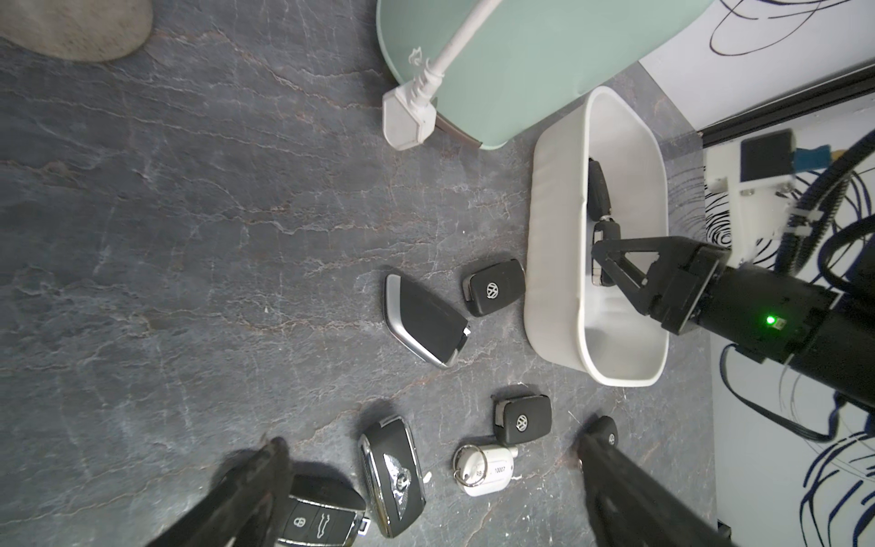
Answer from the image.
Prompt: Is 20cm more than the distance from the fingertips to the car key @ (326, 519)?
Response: Yes

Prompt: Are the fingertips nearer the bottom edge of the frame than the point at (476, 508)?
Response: No

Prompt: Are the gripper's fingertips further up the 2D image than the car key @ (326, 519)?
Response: Yes

